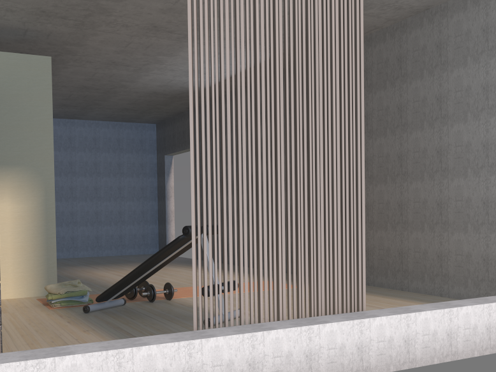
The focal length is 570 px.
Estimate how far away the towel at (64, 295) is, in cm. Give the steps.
Opposite edges: (46, 297), (87, 293)
Actual size ≈ 39.4 cm
Size in the image = √((87 − 46)² + (297 − 293)²) = 41 px
Distance from the camera = focal length × actual size ÷ size in the image = 570 × 39.4 ÷ 41 = 547.8 cm
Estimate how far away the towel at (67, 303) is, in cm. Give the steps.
Opposite edges: (48, 304), (93, 301)
Actual size ≈ 43.2 cm
Size in the image = √((93 − 48)² + (304 − 301)²) = 45 px
Distance from the camera = focal length × actual size ÷ size in the image = 570 × 43.2 ÷ 45 = 547.2 cm
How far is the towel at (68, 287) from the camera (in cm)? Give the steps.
Opposite edges: (45, 289), (85, 285)
Actual size ≈ 38.3 cm
Size in the image = √((85 − 45)² + (289 − 285)²) = 40 px
Distance from the camera = focal length × actual size ÷ size in the image = 570 × 38.3 ÷ 40 = 545.8 cm
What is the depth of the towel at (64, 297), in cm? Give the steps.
Opposite edges: (45, 296), (88, 295)
Actual size ≈ 40.4 cm
Size in the image = √((88 − 45)² + (296 − 295)²) = 43 px
Distance from the camera = focal length × actual size ÷ size in the image = 570 × 40.4 ÷ 43 = 535.5 cm
